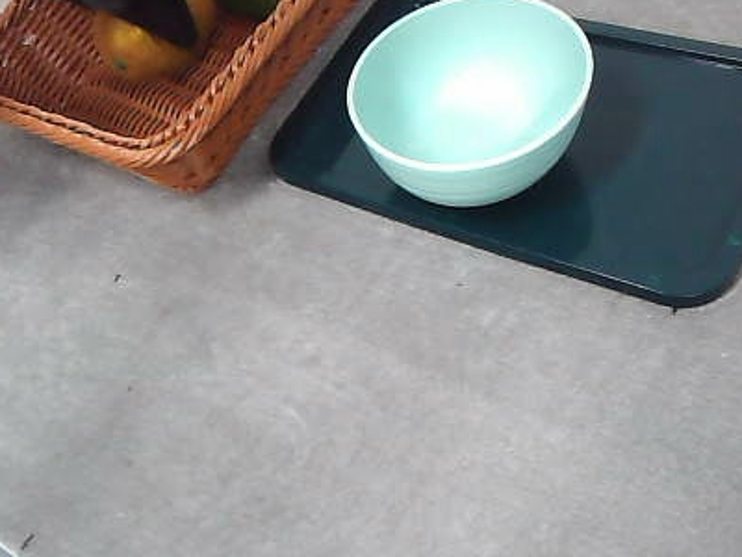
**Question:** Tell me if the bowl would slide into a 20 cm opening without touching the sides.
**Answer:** Yes

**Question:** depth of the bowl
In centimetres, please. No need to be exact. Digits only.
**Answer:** 47

